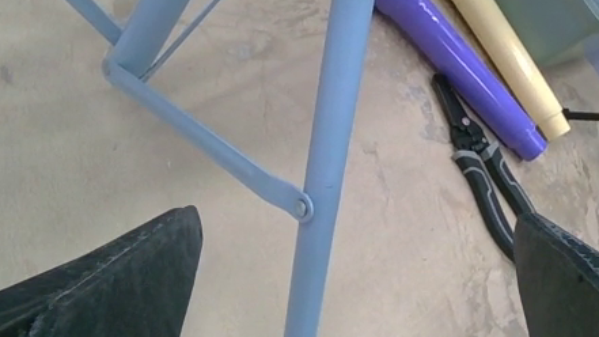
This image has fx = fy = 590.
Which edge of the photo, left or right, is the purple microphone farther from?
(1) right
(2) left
(2) left
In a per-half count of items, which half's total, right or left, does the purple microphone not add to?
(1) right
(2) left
(2) left
